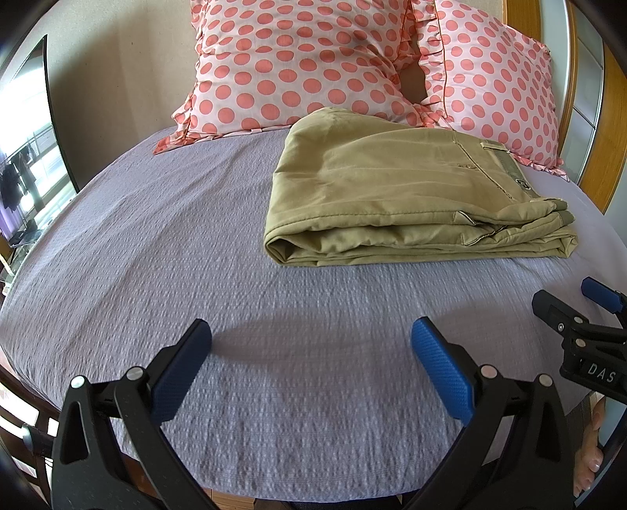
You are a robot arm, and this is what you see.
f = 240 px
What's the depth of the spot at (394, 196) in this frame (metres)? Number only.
0.144
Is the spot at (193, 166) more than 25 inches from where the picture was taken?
no
